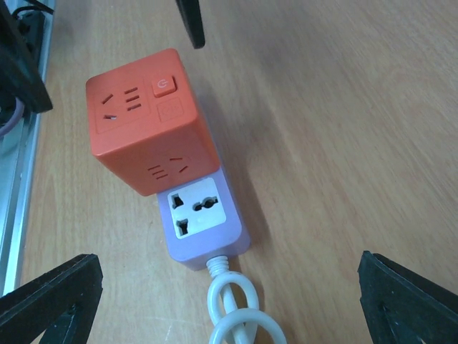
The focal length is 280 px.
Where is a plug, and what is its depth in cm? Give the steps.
Position in the image: (204, 228)
Endpoints: (185, 183), (214, 257)
Size in pixels = √((214 − 185)² + (257 − 183)²) = 79 px
Physical size ≈ 5.2 cm
Depth = focal length × physical size ÷ size in pixels = 280 × 5.2 ÷ 79 = 18.4 cm
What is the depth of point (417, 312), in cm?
6.6
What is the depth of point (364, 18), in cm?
27.0
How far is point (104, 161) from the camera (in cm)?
14.6
